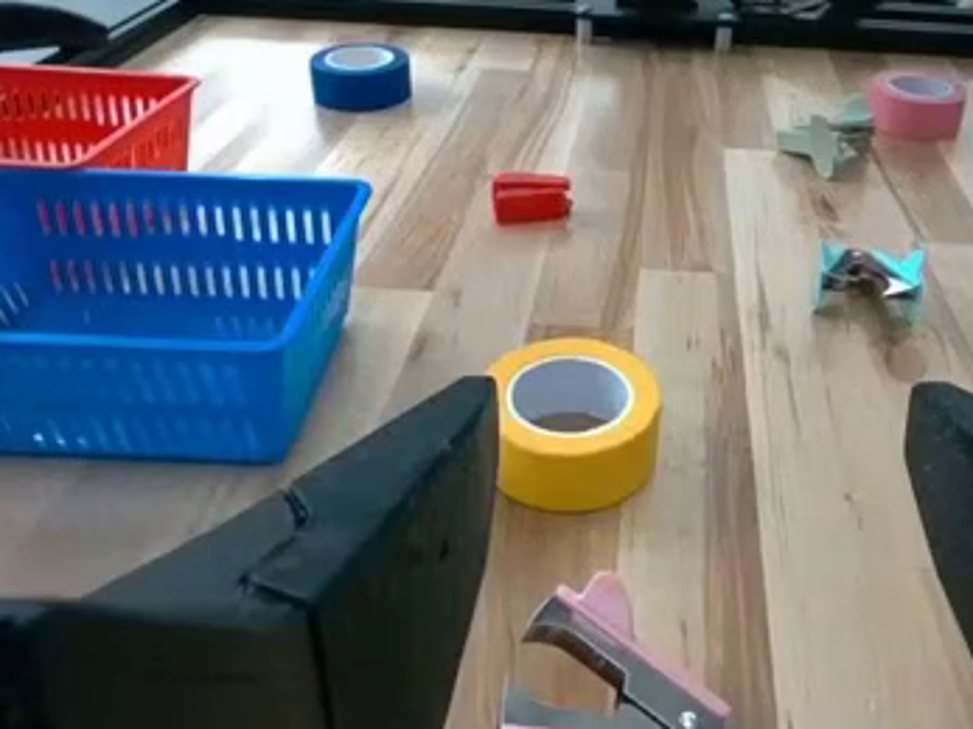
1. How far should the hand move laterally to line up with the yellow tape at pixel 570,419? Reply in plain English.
Looks like 30 mm to the left.
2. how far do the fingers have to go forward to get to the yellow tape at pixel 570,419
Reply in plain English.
It's 188 mm.
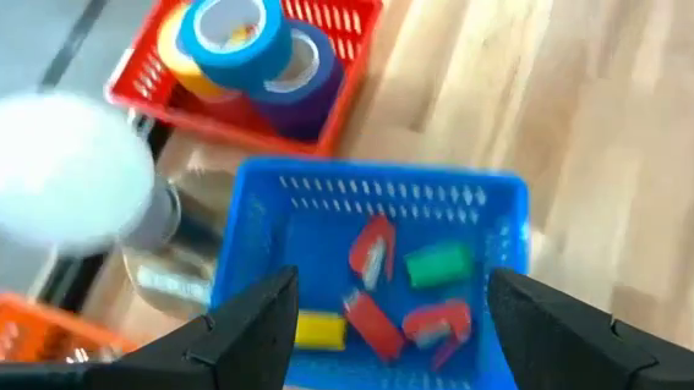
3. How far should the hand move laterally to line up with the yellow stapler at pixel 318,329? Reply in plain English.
Looks like 34 mm to the left.
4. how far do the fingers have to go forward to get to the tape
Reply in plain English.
It's 160 mm.
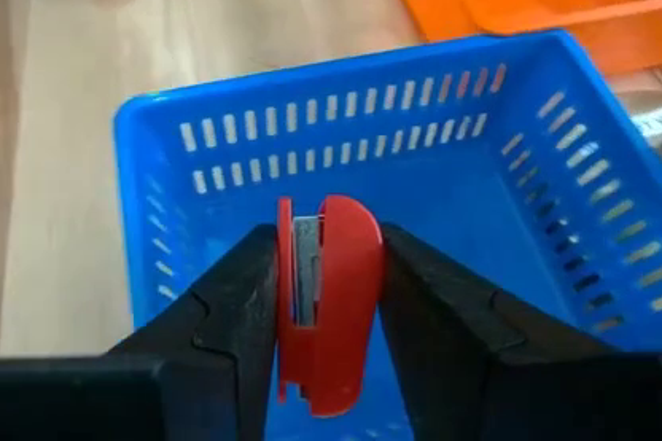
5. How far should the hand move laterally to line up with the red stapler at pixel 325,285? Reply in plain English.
Looks like 3 mm to the left.
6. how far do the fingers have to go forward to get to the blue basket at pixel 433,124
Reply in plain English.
It's 92 mm.
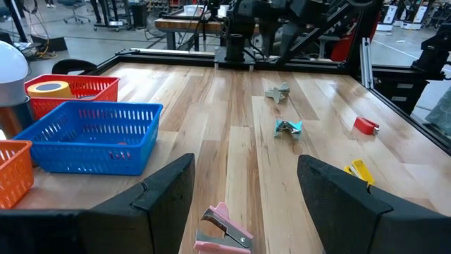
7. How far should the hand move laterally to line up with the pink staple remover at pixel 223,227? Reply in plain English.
Looks like 14 mm to the left.
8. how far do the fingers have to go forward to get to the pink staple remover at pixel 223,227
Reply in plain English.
It's 87 mm.
